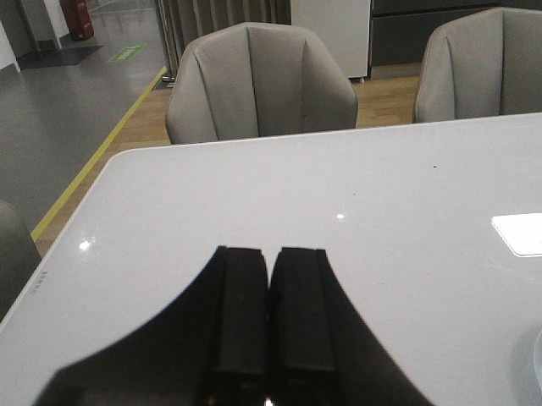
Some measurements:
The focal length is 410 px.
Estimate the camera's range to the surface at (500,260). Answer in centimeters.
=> I'd estimate 52.3 cm.
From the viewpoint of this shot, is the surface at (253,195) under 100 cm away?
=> Yes
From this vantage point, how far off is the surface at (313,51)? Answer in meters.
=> Depth: 1.085 m.
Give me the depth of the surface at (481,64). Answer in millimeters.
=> Maybe 1014 mm.
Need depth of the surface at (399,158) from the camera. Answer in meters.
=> Somewhere near 0.760 m.
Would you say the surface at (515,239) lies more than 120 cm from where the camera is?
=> No
